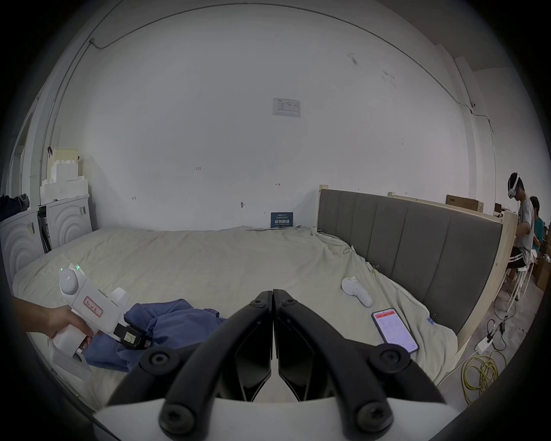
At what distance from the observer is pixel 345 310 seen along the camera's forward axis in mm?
390

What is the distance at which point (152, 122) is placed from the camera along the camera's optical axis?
93.1 cm

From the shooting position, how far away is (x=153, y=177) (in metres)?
1.05

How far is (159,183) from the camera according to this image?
1068 mm

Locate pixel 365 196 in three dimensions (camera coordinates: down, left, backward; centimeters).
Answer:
(-10.9, -40.1, -65.7)

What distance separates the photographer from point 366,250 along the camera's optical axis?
615mm

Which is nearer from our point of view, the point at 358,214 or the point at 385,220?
the point at 385,220

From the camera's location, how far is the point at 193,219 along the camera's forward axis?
3.849ft

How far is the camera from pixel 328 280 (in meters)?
0.52

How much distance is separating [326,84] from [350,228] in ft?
4.22

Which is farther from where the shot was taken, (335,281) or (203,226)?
(203,226)

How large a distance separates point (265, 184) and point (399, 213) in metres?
0.94

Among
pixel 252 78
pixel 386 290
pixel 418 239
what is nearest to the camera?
pixel 418 239

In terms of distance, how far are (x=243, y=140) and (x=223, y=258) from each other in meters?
0.88

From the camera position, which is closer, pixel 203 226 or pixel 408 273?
pixel 408 273

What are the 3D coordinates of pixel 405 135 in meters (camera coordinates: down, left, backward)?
(-0.957, -1.455, -1.269)

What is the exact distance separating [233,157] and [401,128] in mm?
1774

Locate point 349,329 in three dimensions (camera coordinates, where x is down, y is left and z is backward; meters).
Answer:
(0.271, -0.185, -0.321)

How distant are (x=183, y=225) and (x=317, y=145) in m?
1.25

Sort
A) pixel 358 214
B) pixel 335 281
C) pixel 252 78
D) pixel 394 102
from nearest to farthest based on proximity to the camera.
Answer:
1. pixel 335 281
2. pixel 358 214
3. pixel 252 78
4. pixel 394 102

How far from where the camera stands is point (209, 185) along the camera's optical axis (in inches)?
44.99

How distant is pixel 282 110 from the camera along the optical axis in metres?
1.09

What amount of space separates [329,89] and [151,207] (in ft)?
5.99
